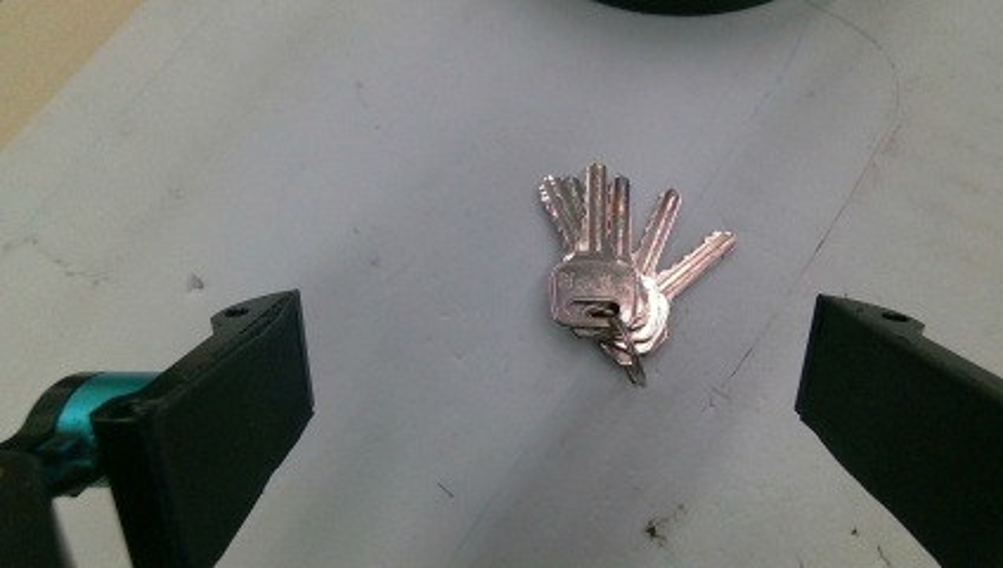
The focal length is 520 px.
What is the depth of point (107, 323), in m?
0.163
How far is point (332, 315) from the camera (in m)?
0.158
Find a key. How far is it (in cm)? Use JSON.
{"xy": [594, 280], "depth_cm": 15.1}
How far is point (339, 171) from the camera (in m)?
0.168
